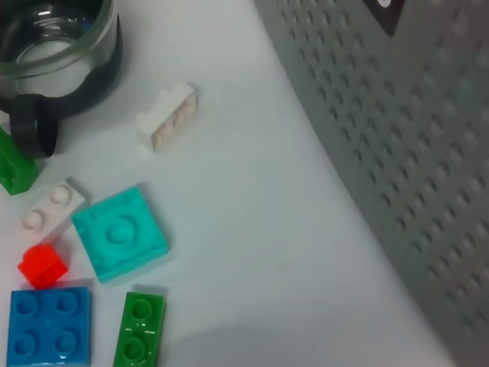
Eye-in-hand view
> Of the small green plastic block at (x=15, y=170) or the white block at (x=173, y=108), which one would someone be wrong to call the one on the left in this photo?
A. the small green plastic block B. the white block
B. the white block
> If you spun the picture half a turn, which of the white block at (x=173, y=108) or the teal square block at (x=122, y=238) would sit lower in the frame?
A. the teal square block B. the white block
B. the white block
> If a box is put right beside the small green plastic block at (x=15, y=170) on its right-hand side in the picture, is it horizontally closer to the teal square block at (x=122, y=238) than the small green plastic block at (x=15, y=170) is?
A. no B. yes
B. yes
